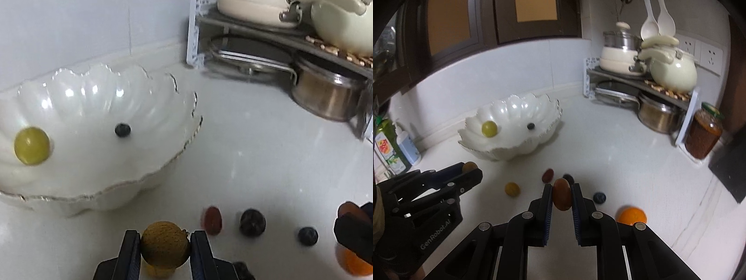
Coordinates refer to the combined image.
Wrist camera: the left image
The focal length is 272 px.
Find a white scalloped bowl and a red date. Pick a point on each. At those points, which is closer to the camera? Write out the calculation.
White scalloped bowl: pixel (150, 116), depth ≈ 37.4 cm
Red date: pixel (212, 219), depth ≈ 25.9 cm
Compare the depths: 25.9 < 37.4
Closer: red date
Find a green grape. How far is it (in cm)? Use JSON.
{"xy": [31, 145], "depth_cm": 30.0}
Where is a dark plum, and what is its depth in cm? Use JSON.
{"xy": [252, 221], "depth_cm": 24.8}
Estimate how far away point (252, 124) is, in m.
0.411
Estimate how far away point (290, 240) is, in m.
0.253
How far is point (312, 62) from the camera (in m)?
0.399
